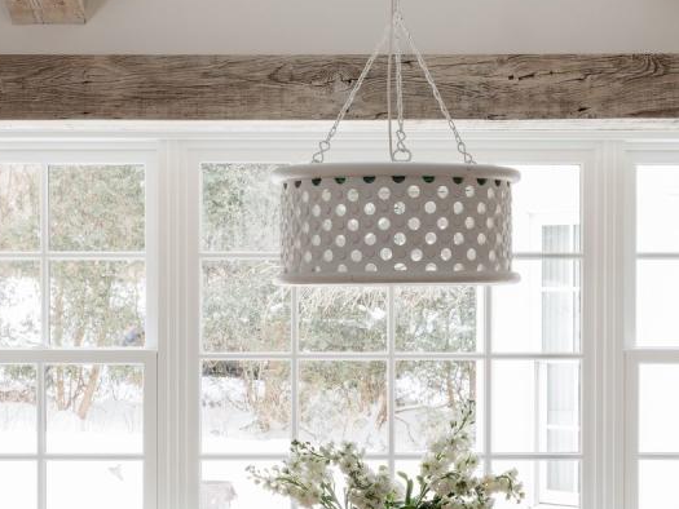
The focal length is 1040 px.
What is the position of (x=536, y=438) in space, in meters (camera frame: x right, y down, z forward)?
(0.67, 0.63, 3.51)

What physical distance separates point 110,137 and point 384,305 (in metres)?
1.08

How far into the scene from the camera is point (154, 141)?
3526 mm

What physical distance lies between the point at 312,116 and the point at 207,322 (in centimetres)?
95

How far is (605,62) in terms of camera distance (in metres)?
2.91

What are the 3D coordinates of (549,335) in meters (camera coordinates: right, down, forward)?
(0.72, 0.28, 3.51)

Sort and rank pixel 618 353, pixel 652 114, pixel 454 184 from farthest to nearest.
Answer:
pixel 618 353 > pixel 652 114 > pixel 454 184

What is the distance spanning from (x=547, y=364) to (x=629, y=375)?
0.27 metres

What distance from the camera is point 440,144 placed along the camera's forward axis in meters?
3.45

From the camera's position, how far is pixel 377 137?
136 inches

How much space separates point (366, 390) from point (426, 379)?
0.68 feet

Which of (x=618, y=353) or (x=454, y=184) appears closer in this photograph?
(x=454, y=184)

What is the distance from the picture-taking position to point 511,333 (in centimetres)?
352

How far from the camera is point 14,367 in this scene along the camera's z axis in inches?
141

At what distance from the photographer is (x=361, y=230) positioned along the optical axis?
1.67 meters

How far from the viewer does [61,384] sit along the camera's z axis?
11.7ft

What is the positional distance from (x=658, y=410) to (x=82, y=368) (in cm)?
197

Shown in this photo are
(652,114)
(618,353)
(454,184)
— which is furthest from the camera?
(618,353)

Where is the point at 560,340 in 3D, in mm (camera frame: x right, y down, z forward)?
(757, 294, 3511)

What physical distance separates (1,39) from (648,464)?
2.46 meters

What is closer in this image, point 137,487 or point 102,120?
point 102,120

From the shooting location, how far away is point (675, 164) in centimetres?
347

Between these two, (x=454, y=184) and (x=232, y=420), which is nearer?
(x=454, y=184)
